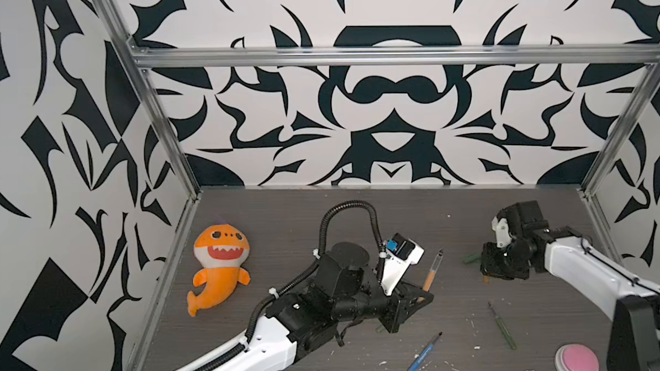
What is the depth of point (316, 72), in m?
1.019
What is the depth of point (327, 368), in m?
0.900
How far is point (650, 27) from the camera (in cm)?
93.6
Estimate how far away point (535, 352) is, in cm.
92.4
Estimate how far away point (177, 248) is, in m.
1.167
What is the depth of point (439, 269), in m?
0.707
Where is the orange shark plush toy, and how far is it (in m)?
(221, 251), 0.989 m
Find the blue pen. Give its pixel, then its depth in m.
(419, 361), 0.900 m
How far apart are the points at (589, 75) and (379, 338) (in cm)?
81.0
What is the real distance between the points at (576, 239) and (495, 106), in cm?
55.2
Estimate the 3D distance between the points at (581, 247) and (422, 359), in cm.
41.7
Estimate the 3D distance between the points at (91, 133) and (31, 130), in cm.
16.2
